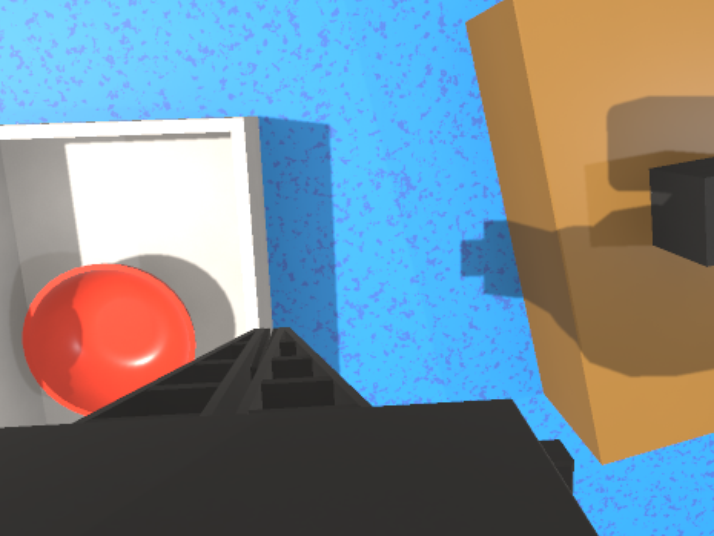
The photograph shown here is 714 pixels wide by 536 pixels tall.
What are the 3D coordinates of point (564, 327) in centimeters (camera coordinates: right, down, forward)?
(10.0, 2.9, 27.0)

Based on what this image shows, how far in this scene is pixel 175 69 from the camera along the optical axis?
0.277 m

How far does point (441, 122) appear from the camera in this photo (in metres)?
0.294

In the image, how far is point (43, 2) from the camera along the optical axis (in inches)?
10.37

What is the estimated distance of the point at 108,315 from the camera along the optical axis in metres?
0.303

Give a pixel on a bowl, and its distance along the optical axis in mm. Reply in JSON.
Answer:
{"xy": [105, 335], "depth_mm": 306}

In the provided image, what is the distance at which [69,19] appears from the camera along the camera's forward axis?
266 mm

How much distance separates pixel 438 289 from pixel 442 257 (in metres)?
0.019

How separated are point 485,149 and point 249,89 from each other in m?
0.131

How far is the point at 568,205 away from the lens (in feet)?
0.781

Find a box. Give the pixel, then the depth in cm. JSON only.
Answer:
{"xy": [585, 195], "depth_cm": 23.7}

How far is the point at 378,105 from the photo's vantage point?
28.9 centimetres

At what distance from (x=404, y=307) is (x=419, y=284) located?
0.016m

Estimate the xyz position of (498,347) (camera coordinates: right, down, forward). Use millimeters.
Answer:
(84, 47, 334)

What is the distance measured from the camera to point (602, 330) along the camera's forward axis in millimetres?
256

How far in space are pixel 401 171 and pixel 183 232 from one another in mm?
122

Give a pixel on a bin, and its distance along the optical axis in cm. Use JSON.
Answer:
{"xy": [74, 218], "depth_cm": 29.1}
